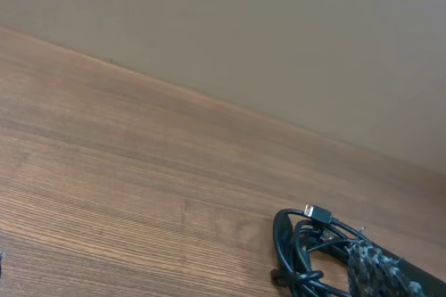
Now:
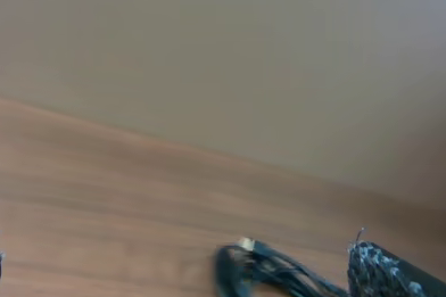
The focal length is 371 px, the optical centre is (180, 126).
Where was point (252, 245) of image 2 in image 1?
[310, 212]
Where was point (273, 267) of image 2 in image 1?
[332, 236]
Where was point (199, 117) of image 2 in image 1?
[260, 79]
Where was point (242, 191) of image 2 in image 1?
[301, 158]
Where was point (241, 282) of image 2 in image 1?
[299, 248]
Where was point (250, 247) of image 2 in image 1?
[309, 214]
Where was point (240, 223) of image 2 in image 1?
[298, 189]
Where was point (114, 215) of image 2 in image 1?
[171, 168]
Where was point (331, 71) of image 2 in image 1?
[411, 36]
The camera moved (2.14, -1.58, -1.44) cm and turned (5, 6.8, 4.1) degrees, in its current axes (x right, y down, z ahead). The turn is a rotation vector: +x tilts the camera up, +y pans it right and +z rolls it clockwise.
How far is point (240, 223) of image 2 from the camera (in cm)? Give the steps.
Same point in image 1: (298, 189)
Lens distortion: small
Without the rotation = (298, 189) rotated by (-5, -6.8, -4.1) degrees = (258, 213)
Disparity in x = 258 - 240 = 18 px
Pixels from centre = 258 - 180 = 78 px
Depth = (focal length × move right - pixels from centre × move ahead) / disparity = (371 × 2.14 - 78 × (-1.44)) / 18 = (793.94 - (-112.32)) / 18 = 906.26 / 18 = 50.3 cm
